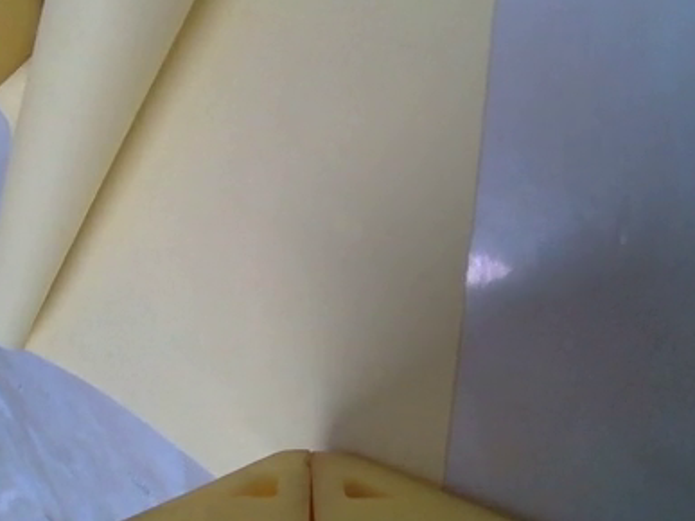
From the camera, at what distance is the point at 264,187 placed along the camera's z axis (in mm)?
87

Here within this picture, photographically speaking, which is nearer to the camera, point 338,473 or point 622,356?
point 622,356

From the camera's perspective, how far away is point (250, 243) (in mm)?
92

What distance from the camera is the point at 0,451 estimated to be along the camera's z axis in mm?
195

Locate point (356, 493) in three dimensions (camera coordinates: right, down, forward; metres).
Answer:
(0.001, 0.026, 0.082)

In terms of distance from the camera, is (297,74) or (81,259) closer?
(297,74)

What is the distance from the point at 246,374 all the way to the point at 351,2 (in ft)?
0.180

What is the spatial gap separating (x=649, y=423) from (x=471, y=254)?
21mm

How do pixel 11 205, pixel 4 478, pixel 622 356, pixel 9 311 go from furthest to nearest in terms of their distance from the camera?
pixel 4 478 → pixel 9 311 → pixel 11 205 → pixel 622 356

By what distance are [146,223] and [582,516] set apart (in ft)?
0.235

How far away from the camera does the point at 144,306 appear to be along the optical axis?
115mm

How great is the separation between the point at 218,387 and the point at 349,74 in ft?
0.183

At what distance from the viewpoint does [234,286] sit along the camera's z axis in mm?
97

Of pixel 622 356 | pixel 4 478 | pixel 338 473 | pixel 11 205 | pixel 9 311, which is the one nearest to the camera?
pixel 622 356

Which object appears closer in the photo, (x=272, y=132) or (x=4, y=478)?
(x=272, y=132)

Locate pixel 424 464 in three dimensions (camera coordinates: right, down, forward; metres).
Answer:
(0.009, 0.023, 0.083)

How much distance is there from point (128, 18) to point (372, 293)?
0.042 m

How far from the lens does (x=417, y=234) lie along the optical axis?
7.4 cm

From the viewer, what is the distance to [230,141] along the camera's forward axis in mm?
88

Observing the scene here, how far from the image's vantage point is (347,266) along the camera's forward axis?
0.268 feet

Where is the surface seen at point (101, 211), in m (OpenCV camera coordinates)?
(-0.041, -0.008, 0.116)

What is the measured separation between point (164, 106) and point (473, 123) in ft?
0.159

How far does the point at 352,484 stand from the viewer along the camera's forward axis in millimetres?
83
